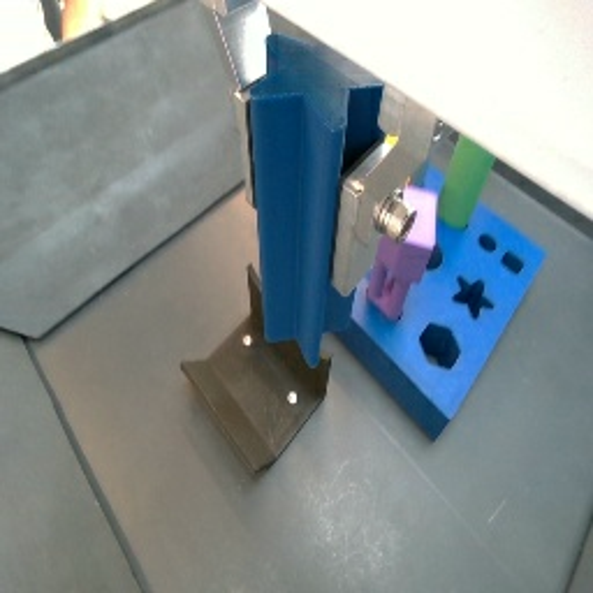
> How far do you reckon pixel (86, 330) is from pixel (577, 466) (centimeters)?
It's about 56.7 cm.
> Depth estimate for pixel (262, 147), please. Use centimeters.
11.6 cm from the camera.
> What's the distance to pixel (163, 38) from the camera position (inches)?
I'd say 19.6 in.
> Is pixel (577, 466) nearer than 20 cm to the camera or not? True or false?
False
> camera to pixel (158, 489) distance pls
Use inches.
The camera is 14.3 in from pixel (158, 489).
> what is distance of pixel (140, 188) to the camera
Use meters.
The depth is 0.485 m.
